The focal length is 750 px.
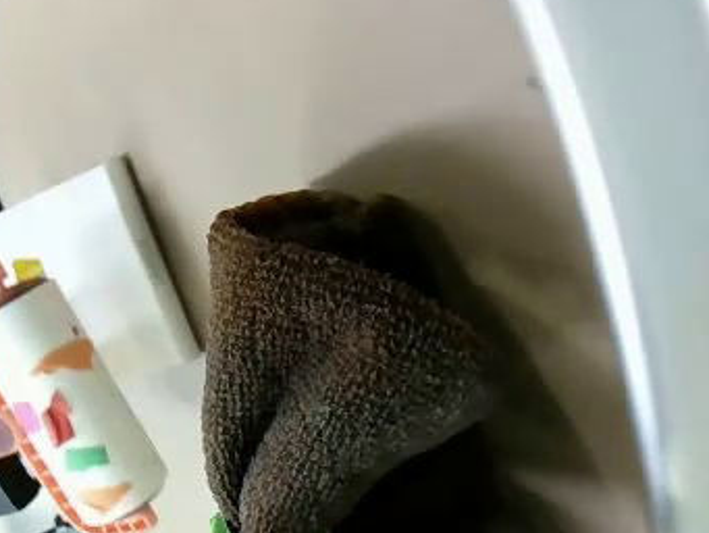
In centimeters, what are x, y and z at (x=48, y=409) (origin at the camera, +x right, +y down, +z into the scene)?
(-12.1, 5.6, 28.2)

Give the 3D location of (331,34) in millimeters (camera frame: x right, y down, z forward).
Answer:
(-5, -59, 188)

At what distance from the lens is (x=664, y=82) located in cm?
10.4

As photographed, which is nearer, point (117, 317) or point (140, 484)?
point (140, 484)

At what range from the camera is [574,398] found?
0.164 metres

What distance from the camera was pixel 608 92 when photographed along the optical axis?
0.339 ft

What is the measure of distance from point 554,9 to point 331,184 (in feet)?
0.399

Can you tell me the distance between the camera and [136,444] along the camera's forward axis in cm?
30.4

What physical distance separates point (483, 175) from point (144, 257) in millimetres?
229

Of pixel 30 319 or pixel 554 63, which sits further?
pixel 30 319

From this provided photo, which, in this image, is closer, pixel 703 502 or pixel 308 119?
pixel 703 502

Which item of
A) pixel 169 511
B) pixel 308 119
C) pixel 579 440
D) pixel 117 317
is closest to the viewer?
pixel 579 440

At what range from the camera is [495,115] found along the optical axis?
0.504ft

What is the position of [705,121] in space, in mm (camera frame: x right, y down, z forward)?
(54, -22, 106)

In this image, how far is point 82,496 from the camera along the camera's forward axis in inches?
11.29

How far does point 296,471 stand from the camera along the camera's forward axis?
12.9 cm

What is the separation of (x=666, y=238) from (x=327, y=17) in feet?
0.370

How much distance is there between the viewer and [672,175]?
4.16 inches

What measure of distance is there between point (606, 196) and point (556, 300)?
58 mm

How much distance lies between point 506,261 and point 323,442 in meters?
0.063

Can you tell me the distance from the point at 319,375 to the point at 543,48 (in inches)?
2.58

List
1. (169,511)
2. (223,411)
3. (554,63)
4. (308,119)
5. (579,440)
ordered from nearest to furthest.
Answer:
(554,63), (223,411), (579,440), (308,119), (169,511)

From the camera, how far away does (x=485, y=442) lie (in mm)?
196
